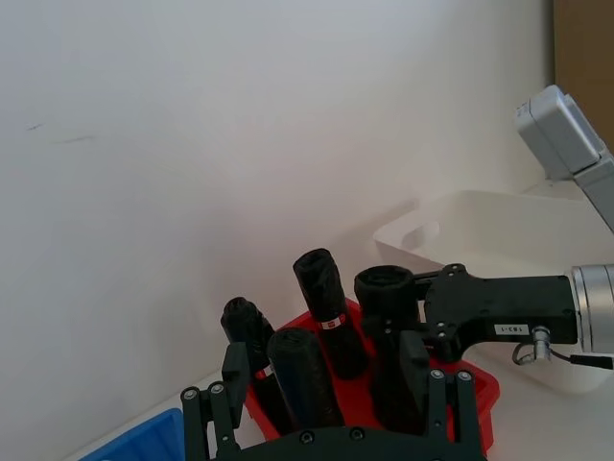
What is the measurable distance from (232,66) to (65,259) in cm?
30.5

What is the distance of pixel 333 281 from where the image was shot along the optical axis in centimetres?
40.4

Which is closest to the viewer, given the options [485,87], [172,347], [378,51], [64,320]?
[64,320]

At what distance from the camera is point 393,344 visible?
12.16 inches

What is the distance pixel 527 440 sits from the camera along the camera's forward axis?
1.092 ft

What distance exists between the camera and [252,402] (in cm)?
37.0

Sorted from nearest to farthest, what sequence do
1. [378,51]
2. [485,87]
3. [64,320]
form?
[64,320], [378,51], [485,87]

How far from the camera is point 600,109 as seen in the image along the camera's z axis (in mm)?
701

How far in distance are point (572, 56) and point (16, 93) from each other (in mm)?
886

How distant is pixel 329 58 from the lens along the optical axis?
0.54 meters

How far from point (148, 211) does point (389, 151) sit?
380 millimetres

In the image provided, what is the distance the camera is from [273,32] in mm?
495

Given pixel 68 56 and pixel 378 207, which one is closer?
pixel 68 56

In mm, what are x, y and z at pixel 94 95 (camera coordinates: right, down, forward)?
(-237, -143, 414)

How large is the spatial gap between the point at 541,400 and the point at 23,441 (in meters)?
0.57

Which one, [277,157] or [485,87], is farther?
[485,87]

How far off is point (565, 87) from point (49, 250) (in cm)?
91.0

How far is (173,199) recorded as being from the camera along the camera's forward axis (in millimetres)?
472

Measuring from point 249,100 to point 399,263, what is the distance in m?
0.29

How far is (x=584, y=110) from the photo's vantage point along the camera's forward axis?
2.377ft

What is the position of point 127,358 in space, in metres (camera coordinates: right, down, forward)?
(-0.231, 0.170, 0.477)

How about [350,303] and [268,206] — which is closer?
[350,303]

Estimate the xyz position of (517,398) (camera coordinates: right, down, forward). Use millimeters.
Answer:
(208, 172, 372)
